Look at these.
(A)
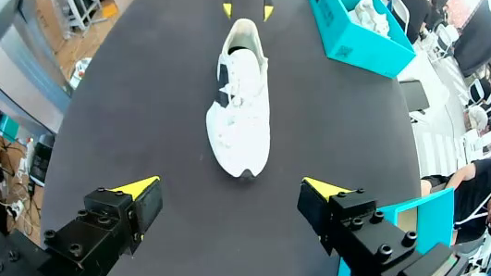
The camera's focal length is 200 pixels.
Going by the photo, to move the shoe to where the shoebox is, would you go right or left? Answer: right
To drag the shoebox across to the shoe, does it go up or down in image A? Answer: down
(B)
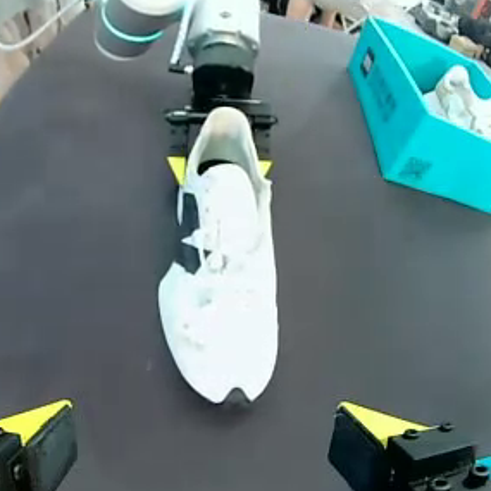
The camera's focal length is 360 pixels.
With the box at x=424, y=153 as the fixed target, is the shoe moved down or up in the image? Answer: up
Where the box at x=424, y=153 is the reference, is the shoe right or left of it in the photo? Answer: left
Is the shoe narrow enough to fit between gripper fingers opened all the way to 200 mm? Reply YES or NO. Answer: YES
